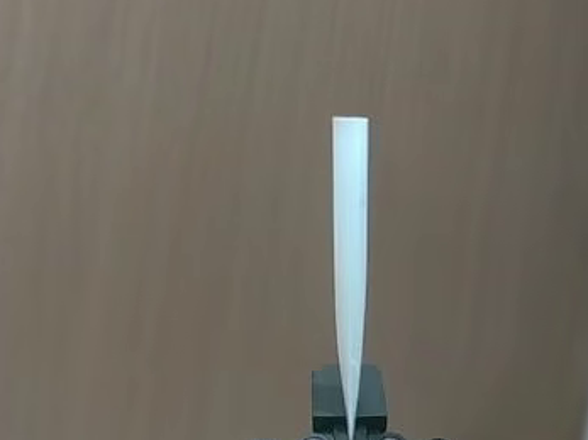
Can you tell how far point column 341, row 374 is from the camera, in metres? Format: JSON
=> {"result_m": 0.169}
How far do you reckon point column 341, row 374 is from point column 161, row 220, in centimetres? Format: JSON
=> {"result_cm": 25.8}
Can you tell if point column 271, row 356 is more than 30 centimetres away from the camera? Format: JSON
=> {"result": true}
